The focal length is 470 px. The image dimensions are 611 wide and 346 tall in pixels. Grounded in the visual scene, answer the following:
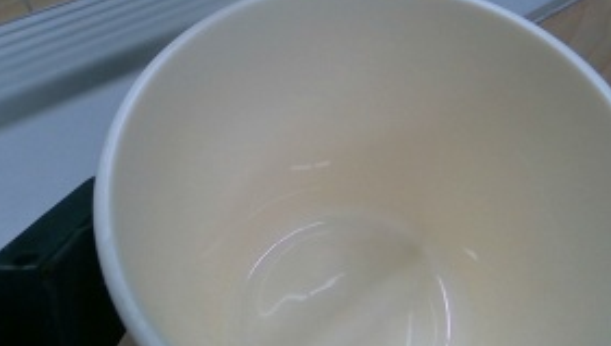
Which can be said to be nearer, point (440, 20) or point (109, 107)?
point (440, 20)

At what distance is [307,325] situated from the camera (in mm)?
124

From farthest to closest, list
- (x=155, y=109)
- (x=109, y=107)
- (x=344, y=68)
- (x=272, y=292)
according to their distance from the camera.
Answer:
(x=109, y=107) → (x=272, y=292) → (x=344, y=68) → (x=155, y=109)

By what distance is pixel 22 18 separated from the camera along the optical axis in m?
0.249

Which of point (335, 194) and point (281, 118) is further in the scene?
point (335, 194)

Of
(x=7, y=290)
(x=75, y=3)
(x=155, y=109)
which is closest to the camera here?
(x=7, y=290)

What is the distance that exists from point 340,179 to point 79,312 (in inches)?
3.22

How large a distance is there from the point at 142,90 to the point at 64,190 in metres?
0.136

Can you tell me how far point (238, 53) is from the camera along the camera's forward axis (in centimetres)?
9.3

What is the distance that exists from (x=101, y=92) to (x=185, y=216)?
0.503 ft

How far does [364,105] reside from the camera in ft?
0.375

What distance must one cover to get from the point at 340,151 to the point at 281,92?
1.15 inches

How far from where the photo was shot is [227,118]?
0.099 meters

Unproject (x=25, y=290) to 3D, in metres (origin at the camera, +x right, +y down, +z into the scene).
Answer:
(-0.036, 0.015, 0.062)

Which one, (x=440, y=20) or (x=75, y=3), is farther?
(x=75, y=3)

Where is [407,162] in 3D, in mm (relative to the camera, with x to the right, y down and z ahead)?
(27, -3, 125)

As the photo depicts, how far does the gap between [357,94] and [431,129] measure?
0.020 m

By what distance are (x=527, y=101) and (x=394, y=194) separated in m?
0.053

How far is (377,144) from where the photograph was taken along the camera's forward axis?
0.124 meters

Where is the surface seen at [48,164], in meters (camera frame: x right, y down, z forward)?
(-0.108, -0.004, 0.198)

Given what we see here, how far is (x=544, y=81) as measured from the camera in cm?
8.7

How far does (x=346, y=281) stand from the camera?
13.3 cm

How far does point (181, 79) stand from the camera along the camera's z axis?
0.281ft
